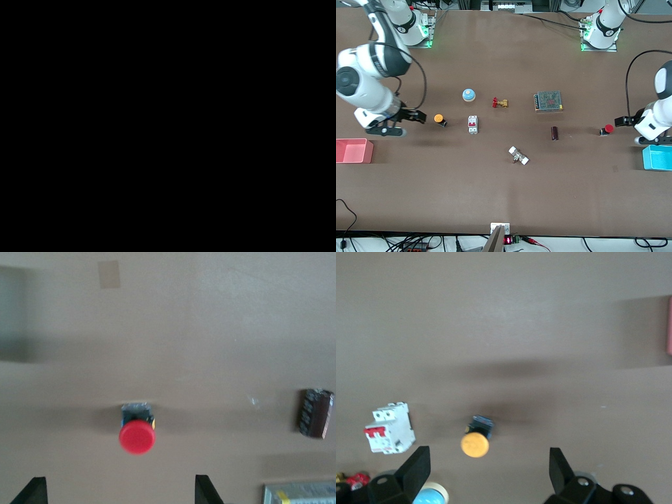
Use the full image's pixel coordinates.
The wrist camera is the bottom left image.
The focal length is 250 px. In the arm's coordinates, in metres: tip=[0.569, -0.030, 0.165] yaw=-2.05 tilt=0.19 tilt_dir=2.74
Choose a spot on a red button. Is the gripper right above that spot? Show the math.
Red button: pixel (137, 434)
Spot straight below the gripper: (128, 397)
Offset right in the picture ≈ 0.011 m
Offset up in the picture ≈ -0.016 m
Picture right, in the arm's axes = (cos(yaw), sin(yaw)) = (cos(-2.05), sin(-2.05)) = (-0.461, -0.887)
Picture up, in the arm's axes = (-sin(yaw), cos(yaw)) = (0.887, -0.461)
Move = offset right × picture right + offset up × picture up = 0.011 × (-0.461, -0.887) + (-0.016) × (0.887, -0.461) = (-0.019, -0.002) m
Target = tip + move = (0.569, -0.030) + (-0.019, -0.002) = (0.550, -0.032) m
Distance to move = √((-0.019)² + (-0.002)²) = 0.019 m
Lined up (within 0.02 m)? 0.019 < 0.02, so yes
